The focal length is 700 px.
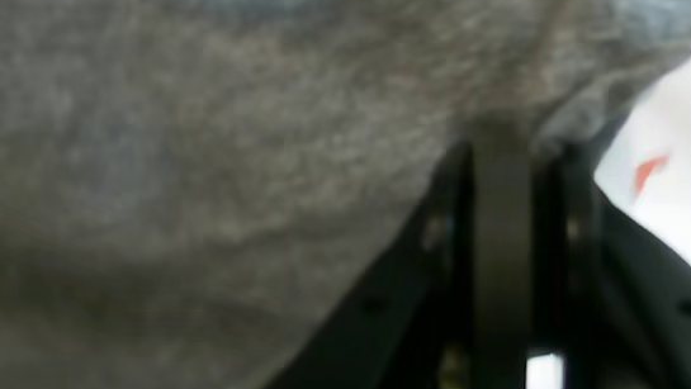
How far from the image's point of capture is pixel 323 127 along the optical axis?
12.4 cm

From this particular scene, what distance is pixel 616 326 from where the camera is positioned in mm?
76

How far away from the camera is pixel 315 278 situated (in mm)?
130

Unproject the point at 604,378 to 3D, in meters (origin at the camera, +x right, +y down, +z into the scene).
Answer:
(0.032, 0.023, 0.082)

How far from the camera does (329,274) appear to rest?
0.423 ft

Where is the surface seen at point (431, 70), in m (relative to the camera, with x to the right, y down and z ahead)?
(0.015, -0.021, 0.118)

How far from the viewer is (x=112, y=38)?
0.13 metres

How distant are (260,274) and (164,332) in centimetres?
2.2

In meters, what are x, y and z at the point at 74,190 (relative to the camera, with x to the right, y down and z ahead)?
(-0.044, 0.000, 0.133)

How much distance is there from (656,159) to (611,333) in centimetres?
6.9

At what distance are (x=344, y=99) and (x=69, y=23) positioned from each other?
1.75 inches

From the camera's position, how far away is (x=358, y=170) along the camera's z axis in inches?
4.89

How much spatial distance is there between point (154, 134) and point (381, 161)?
38 mm

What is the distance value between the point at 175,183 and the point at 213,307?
23 mm

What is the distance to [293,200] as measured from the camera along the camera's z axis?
127 millimetres

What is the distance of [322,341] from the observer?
0.08 m

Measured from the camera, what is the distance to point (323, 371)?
2.95 inches
